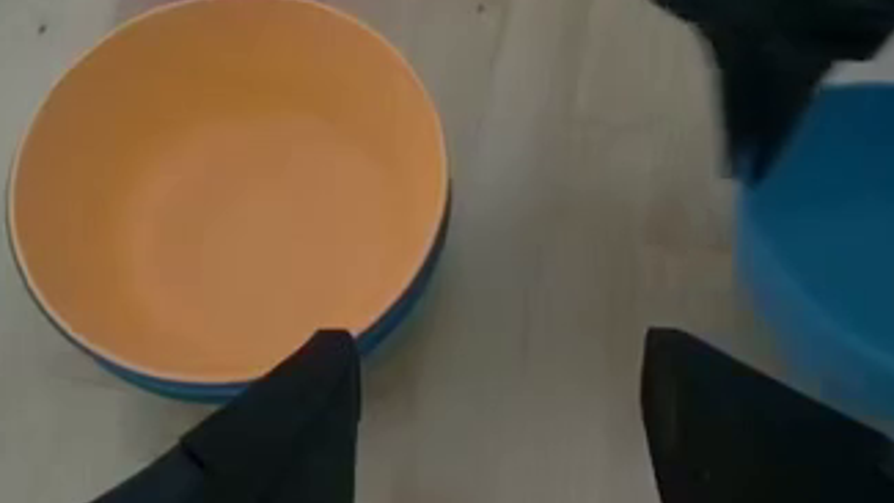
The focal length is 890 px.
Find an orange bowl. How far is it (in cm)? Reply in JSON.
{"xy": [232, 169], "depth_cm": 39.9}
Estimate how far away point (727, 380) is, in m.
0.090
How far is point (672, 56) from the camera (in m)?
0.462
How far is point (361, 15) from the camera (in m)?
0.482
